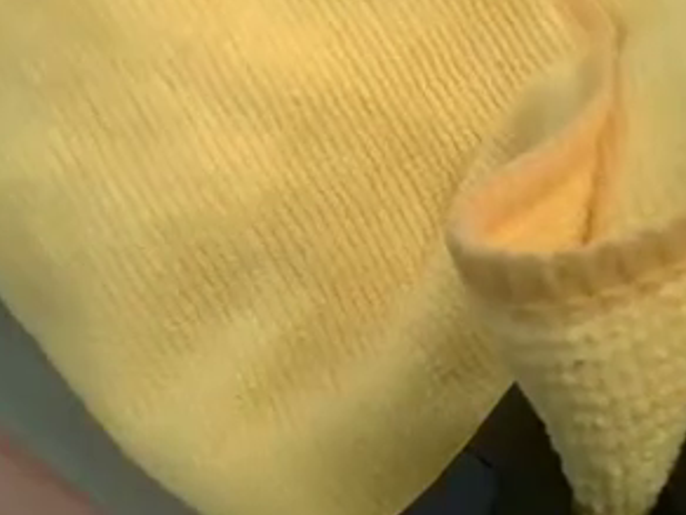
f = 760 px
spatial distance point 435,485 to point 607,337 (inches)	0.8
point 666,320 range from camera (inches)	2.8
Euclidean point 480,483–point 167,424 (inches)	3.8
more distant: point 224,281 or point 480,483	point 224,281
